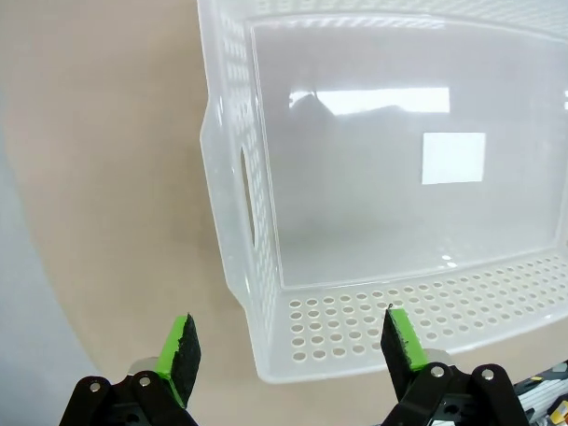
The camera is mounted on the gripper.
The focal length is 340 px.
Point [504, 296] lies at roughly 21.2 cm from the camera.
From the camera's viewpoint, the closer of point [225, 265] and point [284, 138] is point [225, 265].
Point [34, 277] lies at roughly 24.3 cm from the camera.
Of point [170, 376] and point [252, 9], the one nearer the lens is point [170, 376].
